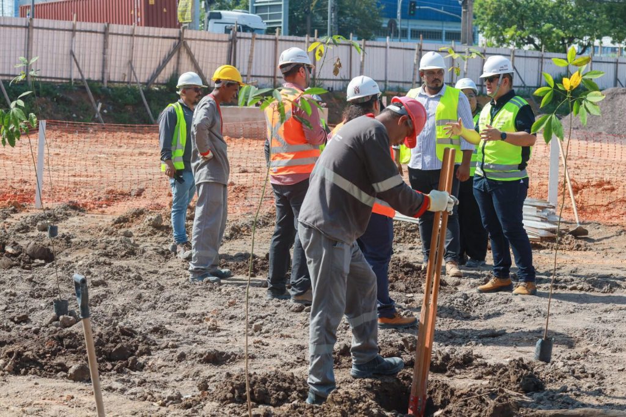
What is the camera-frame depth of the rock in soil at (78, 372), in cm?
482.0
